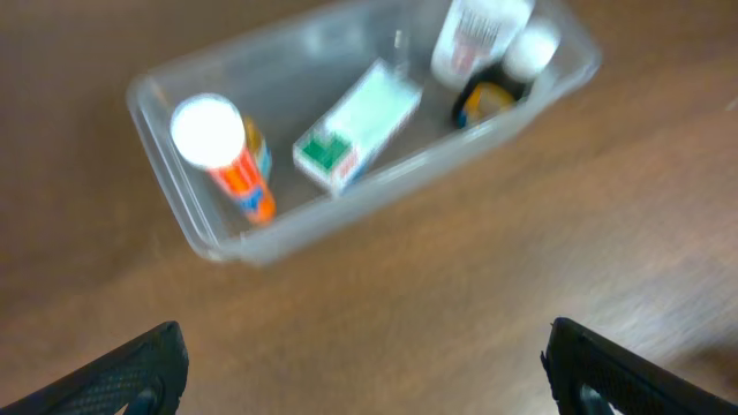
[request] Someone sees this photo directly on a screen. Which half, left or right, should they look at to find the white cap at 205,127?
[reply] left
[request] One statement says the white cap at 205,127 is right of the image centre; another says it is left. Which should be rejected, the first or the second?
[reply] the first
